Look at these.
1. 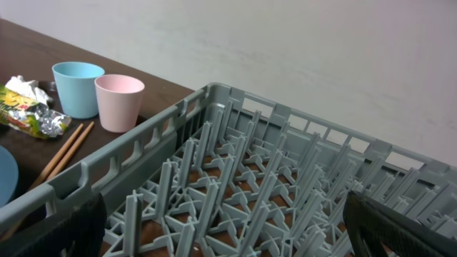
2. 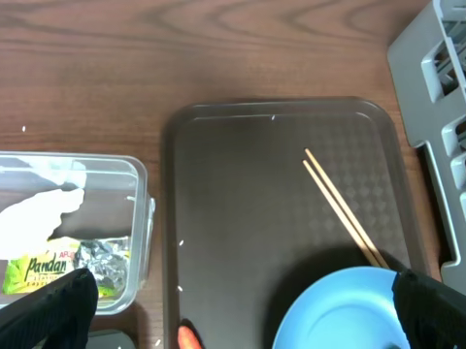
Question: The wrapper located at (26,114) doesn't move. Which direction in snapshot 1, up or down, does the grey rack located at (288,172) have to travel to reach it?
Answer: Up

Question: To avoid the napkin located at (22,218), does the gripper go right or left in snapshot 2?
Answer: Right

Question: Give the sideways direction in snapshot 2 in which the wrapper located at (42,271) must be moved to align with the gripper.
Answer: Right

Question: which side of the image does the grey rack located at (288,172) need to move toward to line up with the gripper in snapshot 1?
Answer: Left

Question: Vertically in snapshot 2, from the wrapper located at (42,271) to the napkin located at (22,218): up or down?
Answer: Up

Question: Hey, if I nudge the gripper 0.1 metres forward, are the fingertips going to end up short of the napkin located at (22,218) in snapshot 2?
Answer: Yes

